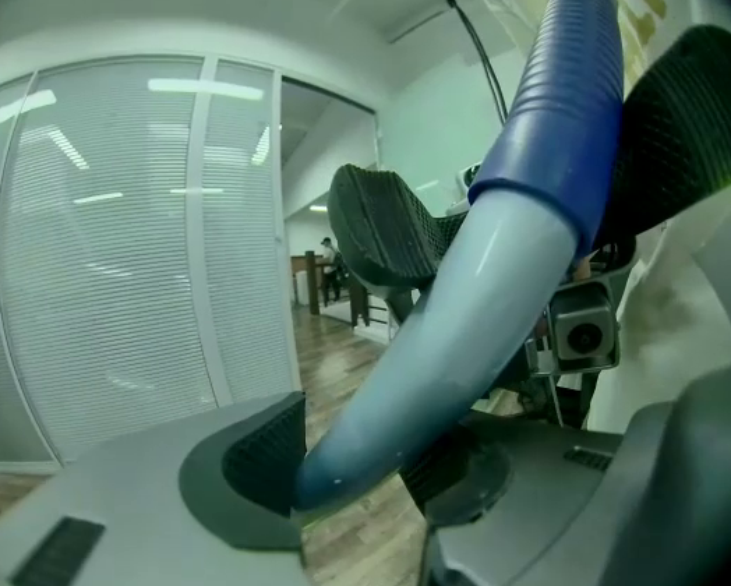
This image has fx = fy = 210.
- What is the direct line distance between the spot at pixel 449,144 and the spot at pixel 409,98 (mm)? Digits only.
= 608
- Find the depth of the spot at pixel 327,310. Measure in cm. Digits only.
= 446.0
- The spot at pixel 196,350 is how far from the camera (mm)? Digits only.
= 891
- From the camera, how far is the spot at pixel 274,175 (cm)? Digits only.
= 110.3
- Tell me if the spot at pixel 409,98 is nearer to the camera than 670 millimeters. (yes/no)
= No
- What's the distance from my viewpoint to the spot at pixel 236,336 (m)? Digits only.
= 1.040
